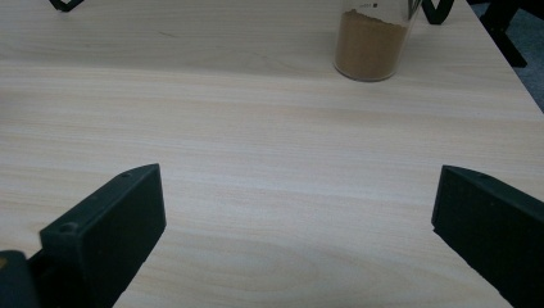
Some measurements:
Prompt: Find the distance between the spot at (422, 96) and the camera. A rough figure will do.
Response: 235 mm.

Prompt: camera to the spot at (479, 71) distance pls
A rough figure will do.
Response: 255 mm.

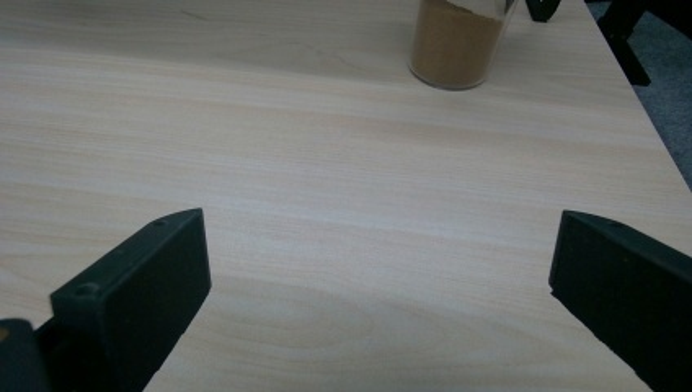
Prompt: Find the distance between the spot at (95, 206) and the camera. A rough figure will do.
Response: 186 mm.

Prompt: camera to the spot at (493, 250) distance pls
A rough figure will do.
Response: 175 mm.

